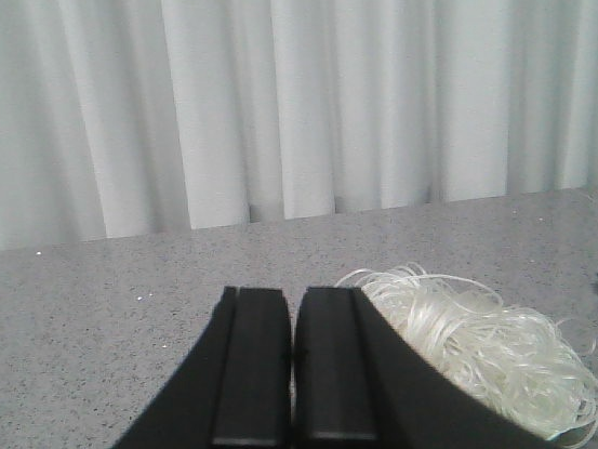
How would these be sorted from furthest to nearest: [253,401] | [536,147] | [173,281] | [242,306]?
[536,147]
[173,281]
[242,306]
[253,401]

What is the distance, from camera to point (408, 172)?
2.444ft

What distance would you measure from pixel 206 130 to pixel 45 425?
1.339 feet

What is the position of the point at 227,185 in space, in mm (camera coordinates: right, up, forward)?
(-99, 54, 730)

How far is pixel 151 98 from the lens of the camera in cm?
70.8

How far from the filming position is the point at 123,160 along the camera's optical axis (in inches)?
27.92

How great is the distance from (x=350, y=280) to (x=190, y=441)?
49.9 cm

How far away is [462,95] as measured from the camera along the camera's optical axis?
2.333 ft

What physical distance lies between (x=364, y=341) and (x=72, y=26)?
66.4 centimetres

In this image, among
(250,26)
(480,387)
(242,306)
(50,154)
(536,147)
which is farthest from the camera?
(536,147)

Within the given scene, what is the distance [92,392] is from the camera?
16.97 inches

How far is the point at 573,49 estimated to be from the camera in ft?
2.268

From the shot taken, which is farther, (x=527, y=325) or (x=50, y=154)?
(x=50, y=154)

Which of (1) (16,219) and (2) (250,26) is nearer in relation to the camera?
(2) (250,26)

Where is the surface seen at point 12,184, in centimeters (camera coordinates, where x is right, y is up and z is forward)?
(-38.5, 5.4, 71.3)

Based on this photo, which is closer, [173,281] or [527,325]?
[527,325]

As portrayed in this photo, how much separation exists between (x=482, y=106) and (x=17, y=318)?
61.3 cm

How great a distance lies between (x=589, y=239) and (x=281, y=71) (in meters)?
0.410

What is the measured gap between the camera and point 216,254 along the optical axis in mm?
654

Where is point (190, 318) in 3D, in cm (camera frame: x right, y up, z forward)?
(-10.5, -9.1, 52.1)

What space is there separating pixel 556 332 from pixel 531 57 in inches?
20.07

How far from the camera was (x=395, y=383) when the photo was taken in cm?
7.8

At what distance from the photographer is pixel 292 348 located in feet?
0.330
